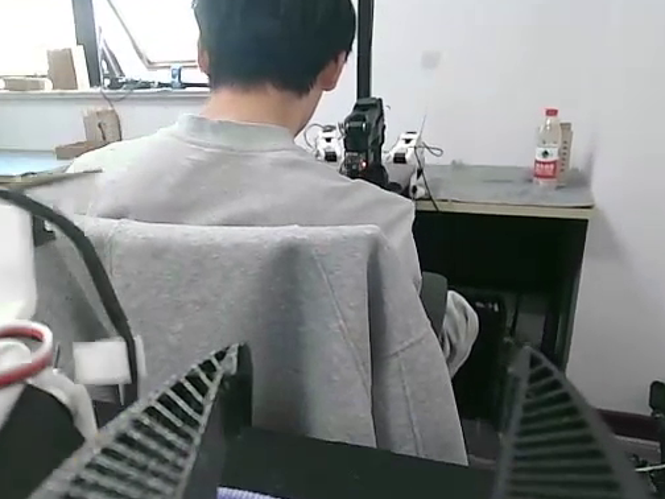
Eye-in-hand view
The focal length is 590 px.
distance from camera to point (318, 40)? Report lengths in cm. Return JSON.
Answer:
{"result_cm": 69}
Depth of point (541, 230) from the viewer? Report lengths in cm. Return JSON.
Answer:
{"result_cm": 164}
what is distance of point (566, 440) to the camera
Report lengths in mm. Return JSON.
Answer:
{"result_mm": 98}
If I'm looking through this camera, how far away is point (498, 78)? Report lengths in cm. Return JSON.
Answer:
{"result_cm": 180}
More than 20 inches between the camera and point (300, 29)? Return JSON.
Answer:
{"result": true}
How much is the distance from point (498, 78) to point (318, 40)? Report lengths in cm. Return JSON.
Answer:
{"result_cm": 125}
